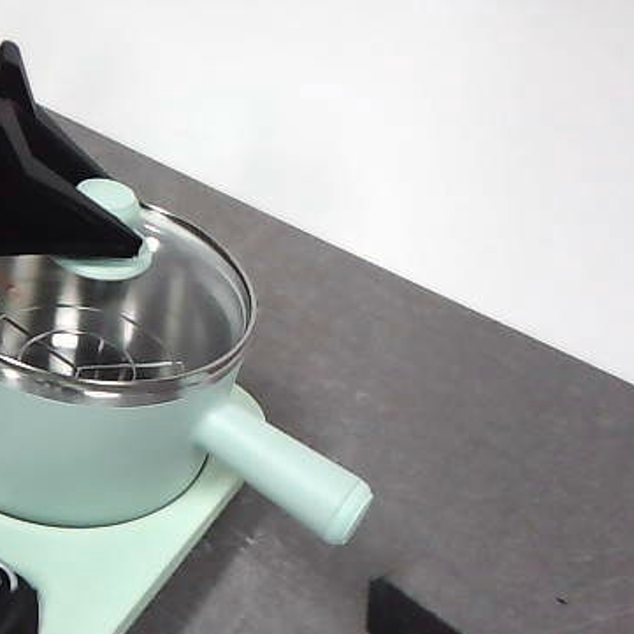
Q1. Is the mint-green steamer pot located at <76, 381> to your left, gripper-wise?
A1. Yes

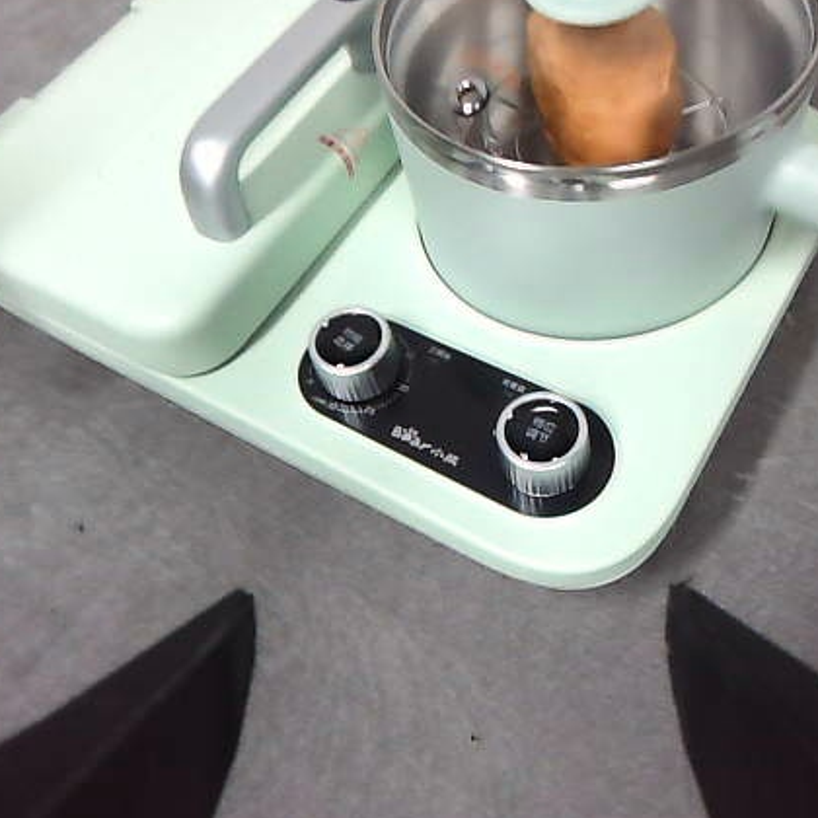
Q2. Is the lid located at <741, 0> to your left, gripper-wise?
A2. No

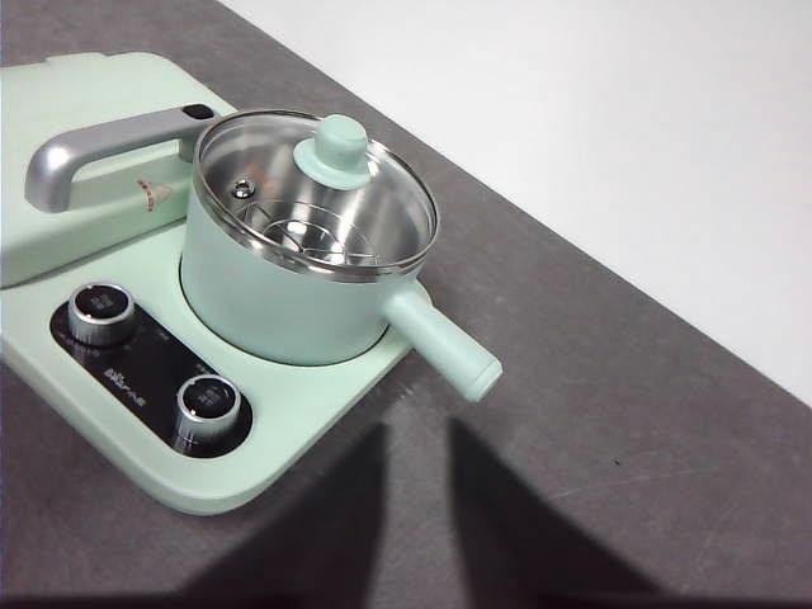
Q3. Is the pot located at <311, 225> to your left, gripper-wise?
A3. Yes

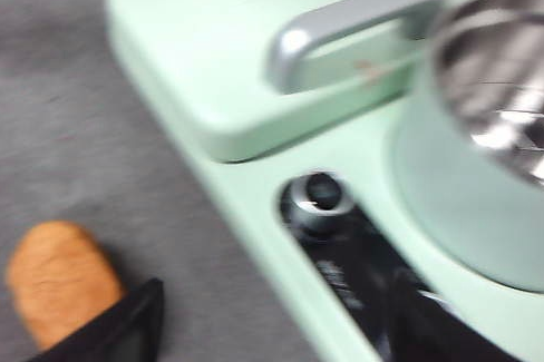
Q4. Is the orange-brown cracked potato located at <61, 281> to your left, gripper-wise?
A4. Yes

